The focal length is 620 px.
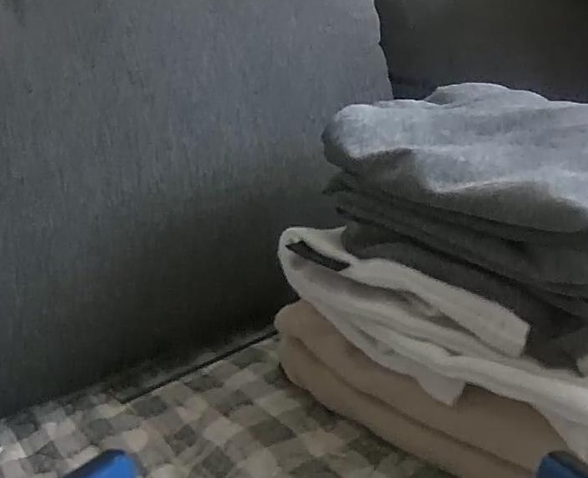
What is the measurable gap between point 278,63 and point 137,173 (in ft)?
0.394

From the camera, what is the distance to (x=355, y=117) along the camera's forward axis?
0.812 ft

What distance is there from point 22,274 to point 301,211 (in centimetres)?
16.6

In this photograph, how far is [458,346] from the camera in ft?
0.693

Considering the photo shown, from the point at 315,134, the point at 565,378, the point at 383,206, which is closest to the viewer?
the point at 565,378

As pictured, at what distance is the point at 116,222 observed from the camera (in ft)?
1.051

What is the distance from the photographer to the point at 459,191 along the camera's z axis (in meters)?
0.207

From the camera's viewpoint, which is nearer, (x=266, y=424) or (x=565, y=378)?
(x=565, y=378)

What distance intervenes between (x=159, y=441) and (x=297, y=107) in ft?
0.708

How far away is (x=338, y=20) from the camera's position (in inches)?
16.71

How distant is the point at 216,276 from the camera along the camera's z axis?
1.146ft

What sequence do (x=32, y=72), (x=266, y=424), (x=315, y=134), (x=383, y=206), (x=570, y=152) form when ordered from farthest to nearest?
(x=315, y=134) > (x=32, y=72) > (x=266, y=424) > (x=383, y=206) > (x=570, y=152)

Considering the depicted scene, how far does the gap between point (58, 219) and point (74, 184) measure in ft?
0.066

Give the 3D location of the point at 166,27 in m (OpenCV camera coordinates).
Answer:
(-0.077, -0.128, 0.357)

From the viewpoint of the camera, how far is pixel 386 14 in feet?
1.622

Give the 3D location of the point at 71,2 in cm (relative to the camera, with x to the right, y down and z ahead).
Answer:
(-13.4, -14.4, 34.1)

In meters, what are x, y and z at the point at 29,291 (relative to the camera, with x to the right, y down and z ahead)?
(-0.136, 0.024, 0.299)

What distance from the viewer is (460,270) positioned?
0.220 meters

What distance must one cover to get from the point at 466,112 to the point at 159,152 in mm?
164

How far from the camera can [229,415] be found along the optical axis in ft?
0.947

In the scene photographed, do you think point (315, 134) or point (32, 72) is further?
point (315, 134)

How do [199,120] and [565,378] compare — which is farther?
[199,120]

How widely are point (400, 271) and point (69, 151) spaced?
19.0 centimetres
